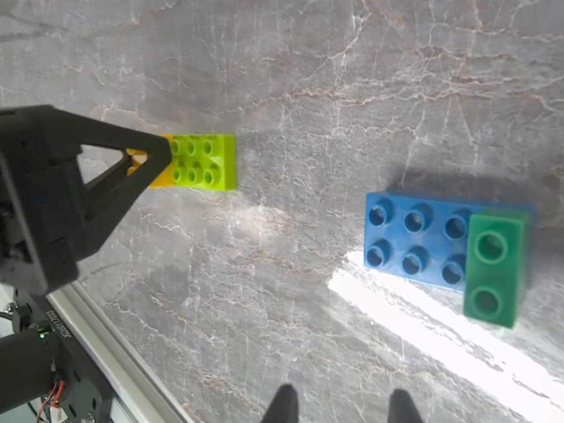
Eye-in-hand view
In camera coordinates, the spot at pixel (397, 25) has a depth of 153 millimetres.
The spot at pixel (235, 375) has a depth from the camera of 253 millimetres.
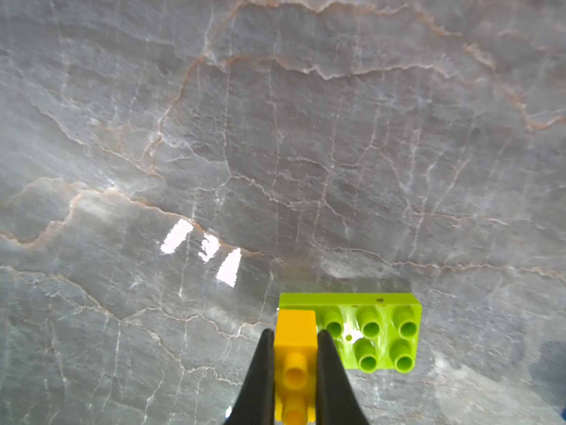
In camera coordinates, the spot at pixel (496, 345) has a depth of 113 millimetres.
The spot at pixel (411, 122) has a depth from the camera of 91 millimetres.
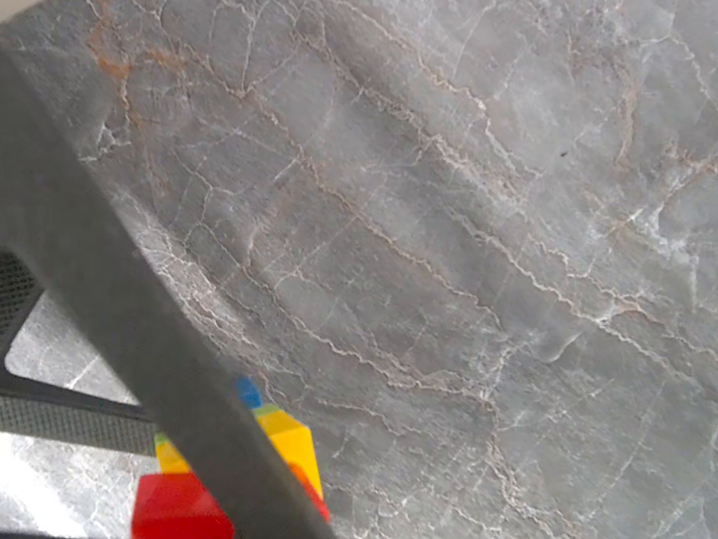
In camera coordinates, the spot at pixel (464, 83) has a depth of 185 millimetres.
The spot at pixel (645, 185) has a depth from the camera of 202 millimetres.
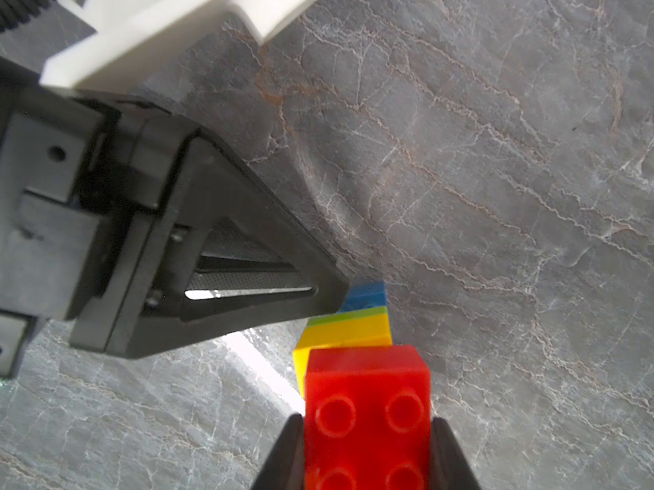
In camera coordinates, the spot at pixel (515, 454) has a depth of 174 millimetres.
The spot at pixel (113, 488) has a depth from the camera of 206 millimetres.
